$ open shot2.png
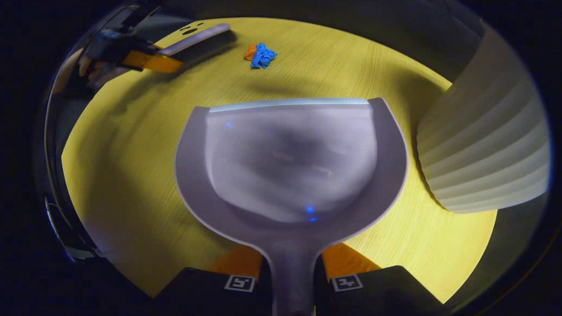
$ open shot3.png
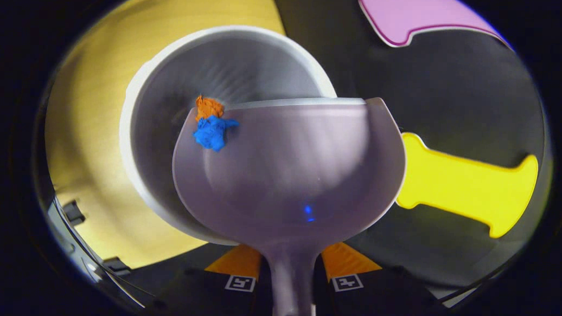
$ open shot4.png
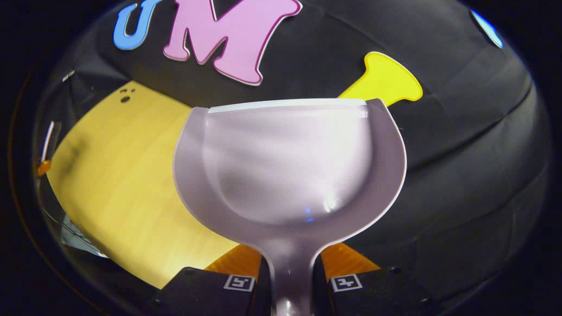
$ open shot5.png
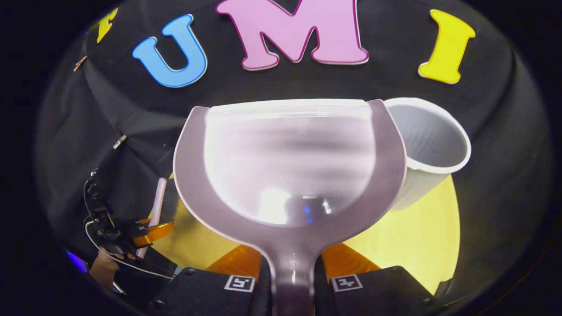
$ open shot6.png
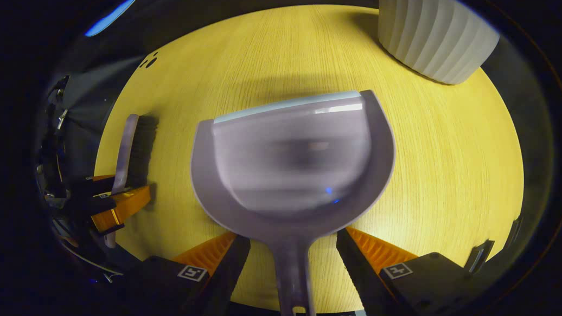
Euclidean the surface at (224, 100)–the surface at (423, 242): 31 cm
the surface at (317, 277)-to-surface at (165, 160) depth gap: 7 cm
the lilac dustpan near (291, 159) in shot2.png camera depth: 15 cm
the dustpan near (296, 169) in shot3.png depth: 15 cm
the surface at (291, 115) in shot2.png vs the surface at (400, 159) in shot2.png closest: The surface at (400, 159) in shot2.png
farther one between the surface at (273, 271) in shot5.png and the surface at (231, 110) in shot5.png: The surface at (231, 110) in shot5.png
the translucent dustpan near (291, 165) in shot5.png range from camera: 16 cm
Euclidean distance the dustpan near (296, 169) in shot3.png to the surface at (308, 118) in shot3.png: 6 cm
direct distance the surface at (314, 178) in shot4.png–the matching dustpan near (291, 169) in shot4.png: 2 cm
